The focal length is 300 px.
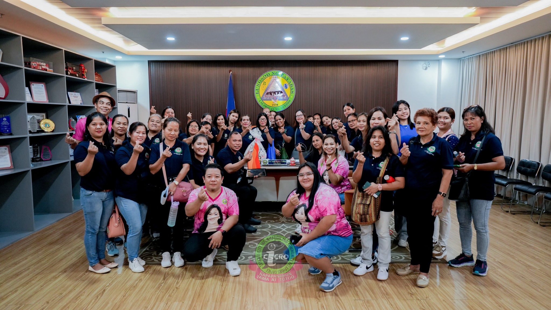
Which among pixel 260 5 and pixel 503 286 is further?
pixel 260 5

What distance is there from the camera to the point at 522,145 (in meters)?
5.45

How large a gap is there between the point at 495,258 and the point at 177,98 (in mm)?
6906

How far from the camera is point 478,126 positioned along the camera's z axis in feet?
9.24

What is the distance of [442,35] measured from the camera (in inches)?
204

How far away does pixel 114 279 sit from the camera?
9.30 ft

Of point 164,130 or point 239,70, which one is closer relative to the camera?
point 164,130

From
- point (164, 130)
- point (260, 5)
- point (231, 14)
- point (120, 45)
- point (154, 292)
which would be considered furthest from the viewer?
point (120, 45)

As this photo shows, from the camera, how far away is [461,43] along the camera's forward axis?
5879mm

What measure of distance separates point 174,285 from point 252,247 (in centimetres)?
102

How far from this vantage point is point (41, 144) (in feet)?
15.1

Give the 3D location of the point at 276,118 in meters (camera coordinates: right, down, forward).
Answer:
(0.02, -0.63, 5.29)

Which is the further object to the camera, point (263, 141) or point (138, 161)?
point (263, 141)

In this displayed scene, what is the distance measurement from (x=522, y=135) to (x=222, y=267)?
5675mm

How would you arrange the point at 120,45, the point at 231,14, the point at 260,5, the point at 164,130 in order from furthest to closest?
the point at 120,45, the point at 231,14, the point at 260,5, the point at 164,130

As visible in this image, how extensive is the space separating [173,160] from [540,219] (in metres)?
5.12

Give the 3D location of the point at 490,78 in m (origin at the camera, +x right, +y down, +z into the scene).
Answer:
(4.41, -1.57, 6.25)

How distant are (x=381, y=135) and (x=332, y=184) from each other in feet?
3.11

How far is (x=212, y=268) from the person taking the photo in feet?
10.1

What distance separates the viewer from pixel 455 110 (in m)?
7.40

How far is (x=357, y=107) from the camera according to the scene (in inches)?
300

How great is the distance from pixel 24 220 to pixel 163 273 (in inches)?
95.7

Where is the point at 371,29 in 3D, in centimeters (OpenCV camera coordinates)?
(153, -200, 485)
